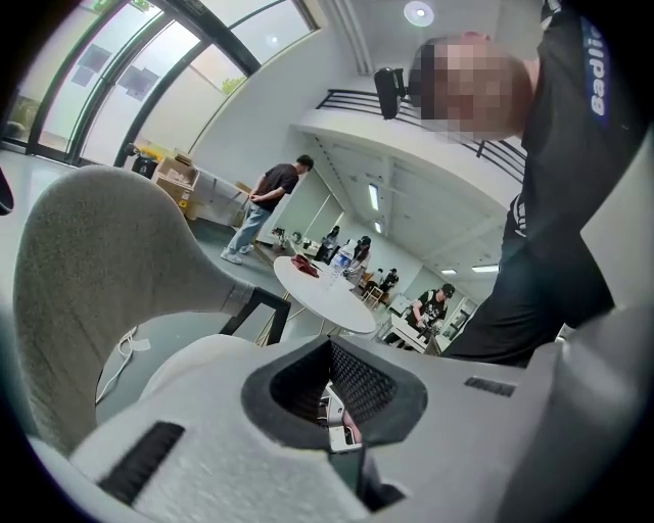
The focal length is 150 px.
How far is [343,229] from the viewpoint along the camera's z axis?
203.21 inches

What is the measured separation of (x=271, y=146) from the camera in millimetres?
2459

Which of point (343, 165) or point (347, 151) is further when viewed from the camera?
point (343, 165)

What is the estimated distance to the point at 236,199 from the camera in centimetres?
252.2

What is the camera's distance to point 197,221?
7.097 ft

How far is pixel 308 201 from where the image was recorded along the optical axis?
165.71 inches

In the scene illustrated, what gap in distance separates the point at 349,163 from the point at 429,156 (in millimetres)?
2062

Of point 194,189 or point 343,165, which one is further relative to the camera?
point 343,165

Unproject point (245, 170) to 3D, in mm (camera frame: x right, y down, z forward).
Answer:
(-1545, -1722, 2418)

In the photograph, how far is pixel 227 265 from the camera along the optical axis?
185.9cm

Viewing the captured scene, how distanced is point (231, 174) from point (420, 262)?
539.8 cm

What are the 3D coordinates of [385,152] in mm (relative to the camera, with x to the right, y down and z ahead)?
(826, -1602, 1898)

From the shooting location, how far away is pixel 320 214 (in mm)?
4804

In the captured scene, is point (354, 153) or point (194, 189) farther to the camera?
point (354, 153)

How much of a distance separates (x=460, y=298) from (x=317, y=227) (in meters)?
5.535

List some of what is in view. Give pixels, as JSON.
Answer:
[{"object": "cushion", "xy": [195, 362]}]

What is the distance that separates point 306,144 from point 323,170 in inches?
35.32

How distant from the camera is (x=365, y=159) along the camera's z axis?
8.950 feet
